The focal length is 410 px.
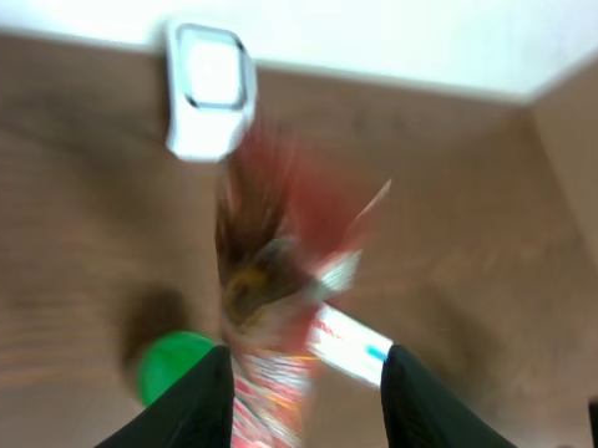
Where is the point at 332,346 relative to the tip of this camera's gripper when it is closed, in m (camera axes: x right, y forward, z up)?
(0.036, 0.350, -0.101)

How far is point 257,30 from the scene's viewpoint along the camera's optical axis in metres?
0.495

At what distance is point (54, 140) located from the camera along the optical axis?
0.398 m

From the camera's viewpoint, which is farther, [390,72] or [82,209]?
[390,72]

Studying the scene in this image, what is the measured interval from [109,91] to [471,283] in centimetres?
56.7

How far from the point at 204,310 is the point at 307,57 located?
1.244 ft

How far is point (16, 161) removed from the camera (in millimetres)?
376

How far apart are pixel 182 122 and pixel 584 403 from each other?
0.777 metres

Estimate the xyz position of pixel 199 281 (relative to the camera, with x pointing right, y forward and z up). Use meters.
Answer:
(-0.103, 0.423, -0.060)

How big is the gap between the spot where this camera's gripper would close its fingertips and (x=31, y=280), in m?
0.346

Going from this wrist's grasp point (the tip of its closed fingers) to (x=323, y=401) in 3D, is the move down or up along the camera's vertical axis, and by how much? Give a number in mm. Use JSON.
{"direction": "down", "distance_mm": 163}

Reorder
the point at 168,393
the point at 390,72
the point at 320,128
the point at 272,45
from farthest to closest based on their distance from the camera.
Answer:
the point at 390,72 > the point at 320,128 > the point at 272,45 > the point at 168,393

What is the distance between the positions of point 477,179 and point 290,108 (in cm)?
38.6

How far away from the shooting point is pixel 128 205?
0.413 metres

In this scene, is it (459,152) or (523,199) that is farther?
(523,199)

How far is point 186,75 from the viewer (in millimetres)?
409

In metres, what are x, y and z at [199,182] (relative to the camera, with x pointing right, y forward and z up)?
(-0.112, 0.460, 0.047)

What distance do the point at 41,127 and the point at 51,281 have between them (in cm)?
15.4

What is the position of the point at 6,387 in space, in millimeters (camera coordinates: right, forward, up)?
(-231, 321, -130)

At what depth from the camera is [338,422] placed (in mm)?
447

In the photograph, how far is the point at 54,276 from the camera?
0.361m

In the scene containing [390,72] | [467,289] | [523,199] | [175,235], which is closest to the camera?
[175,235]

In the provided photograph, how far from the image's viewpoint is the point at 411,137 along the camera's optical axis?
677mm

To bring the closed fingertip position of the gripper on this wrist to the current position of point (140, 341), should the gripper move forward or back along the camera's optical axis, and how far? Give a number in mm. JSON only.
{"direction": "forward", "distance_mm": 282}

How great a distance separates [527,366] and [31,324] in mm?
671

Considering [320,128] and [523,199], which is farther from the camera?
[523,199]

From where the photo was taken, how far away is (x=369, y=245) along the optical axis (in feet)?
1.814
